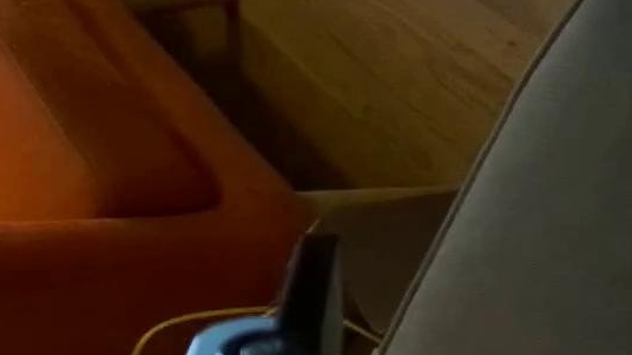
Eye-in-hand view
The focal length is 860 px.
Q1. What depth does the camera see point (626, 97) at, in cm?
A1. The depth is 38.3 cm.

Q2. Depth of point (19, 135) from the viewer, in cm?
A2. Depth: 80.6 cm.

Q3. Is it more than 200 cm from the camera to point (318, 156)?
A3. no

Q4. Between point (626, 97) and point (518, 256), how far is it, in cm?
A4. Roughly 9.3 cm.

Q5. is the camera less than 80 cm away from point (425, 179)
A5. no

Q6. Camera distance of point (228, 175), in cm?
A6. It's 83.5 cm away.

